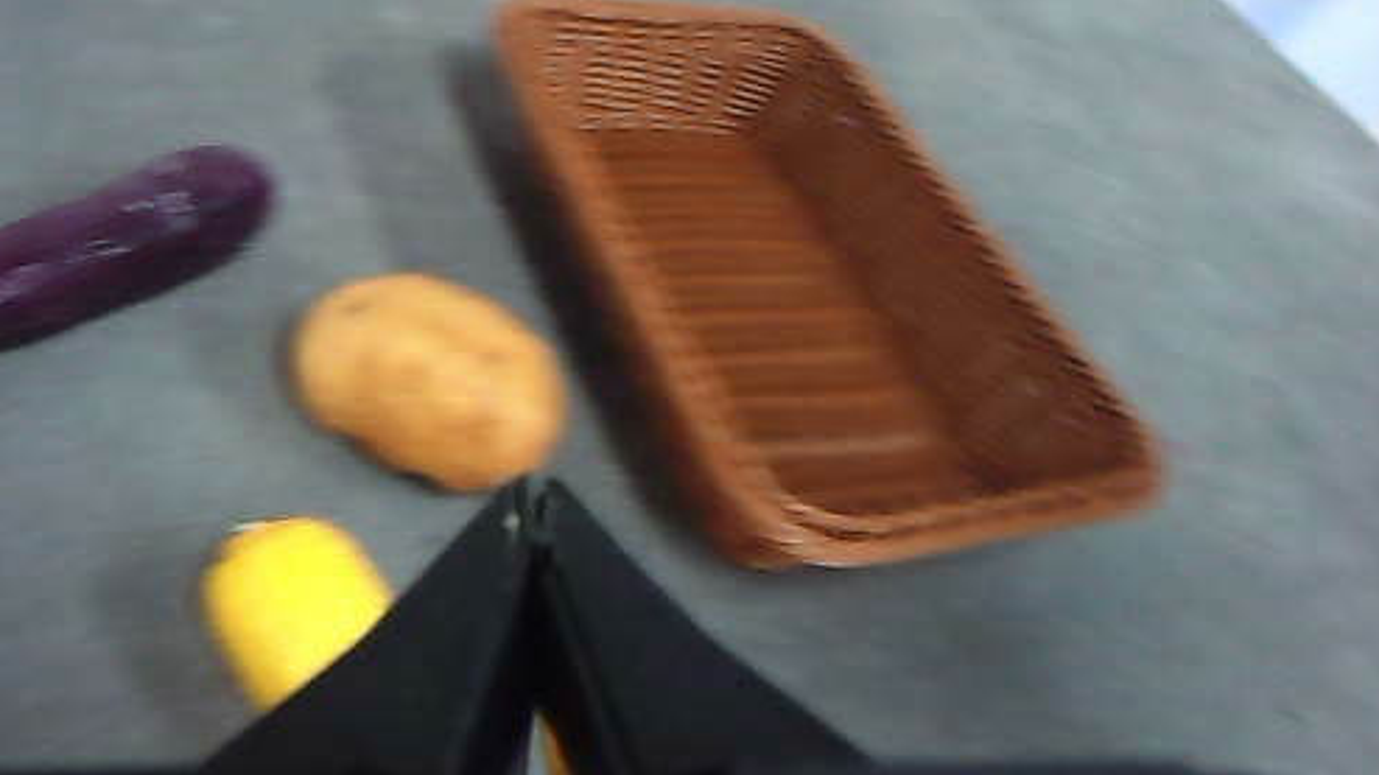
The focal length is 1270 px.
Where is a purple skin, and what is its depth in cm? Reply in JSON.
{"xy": [172, 219], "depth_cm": 42.8}
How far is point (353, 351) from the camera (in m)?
0.405
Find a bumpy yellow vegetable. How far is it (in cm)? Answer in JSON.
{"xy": [292, 591], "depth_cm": 33.9}
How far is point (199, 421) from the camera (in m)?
0.418
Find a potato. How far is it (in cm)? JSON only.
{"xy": [415, 367], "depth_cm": 39.8}
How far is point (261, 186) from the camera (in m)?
0.461
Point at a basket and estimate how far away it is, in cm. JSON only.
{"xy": [868, 395], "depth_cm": 54.1}
